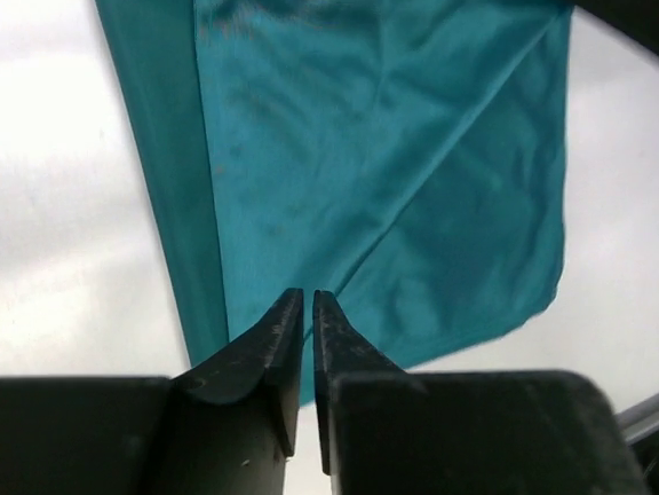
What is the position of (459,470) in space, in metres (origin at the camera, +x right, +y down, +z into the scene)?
(0.009, 0.015, 0.030)

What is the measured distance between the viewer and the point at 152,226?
8.41 inches

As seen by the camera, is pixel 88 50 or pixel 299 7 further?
pixel 299 7

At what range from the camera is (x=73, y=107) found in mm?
188

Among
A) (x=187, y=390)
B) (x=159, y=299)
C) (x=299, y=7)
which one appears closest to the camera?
(x=187, y=390)

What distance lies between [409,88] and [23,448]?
0.236 metres

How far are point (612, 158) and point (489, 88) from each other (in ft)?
0.401

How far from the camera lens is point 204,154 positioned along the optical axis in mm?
211

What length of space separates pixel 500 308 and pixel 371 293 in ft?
0.333

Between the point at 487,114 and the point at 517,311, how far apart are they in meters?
0.139

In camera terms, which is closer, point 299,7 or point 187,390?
point 187,390

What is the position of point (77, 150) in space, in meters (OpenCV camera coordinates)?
(-0.110, -0.042, 0.193)

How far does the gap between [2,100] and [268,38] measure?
11.3cm

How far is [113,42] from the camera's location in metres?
0.185

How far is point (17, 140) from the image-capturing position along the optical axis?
184mm

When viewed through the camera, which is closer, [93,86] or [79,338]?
[93,86]

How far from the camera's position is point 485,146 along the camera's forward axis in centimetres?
26.4

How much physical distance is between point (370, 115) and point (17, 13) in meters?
0.157

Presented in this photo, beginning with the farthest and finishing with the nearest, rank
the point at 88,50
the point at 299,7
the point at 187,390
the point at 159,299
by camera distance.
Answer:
1. the point at 159,299
2. the point at 299,7
3. the point at 88,50
4. the point at 187,390

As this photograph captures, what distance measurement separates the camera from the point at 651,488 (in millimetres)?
440

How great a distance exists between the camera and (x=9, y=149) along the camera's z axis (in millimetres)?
184

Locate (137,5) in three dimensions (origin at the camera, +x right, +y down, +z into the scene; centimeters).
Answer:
(-7.9, -10.0, 18.2)

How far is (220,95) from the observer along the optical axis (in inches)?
8.08
